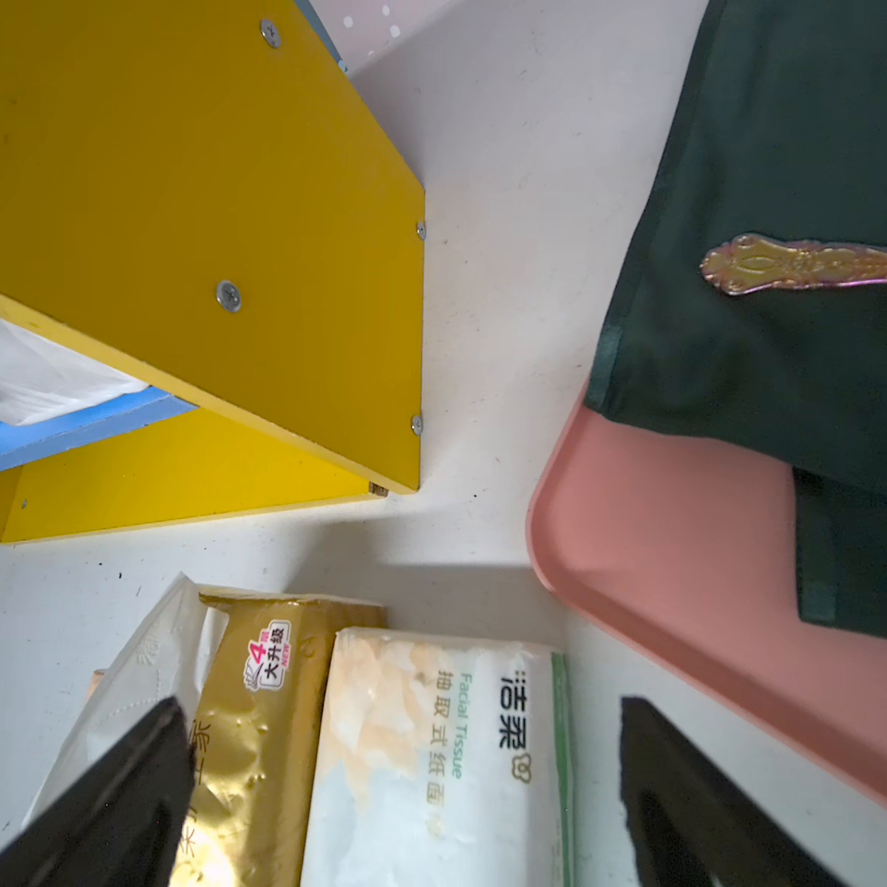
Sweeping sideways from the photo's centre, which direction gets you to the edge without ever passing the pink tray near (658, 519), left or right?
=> left
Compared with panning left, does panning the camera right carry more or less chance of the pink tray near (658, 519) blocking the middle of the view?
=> more
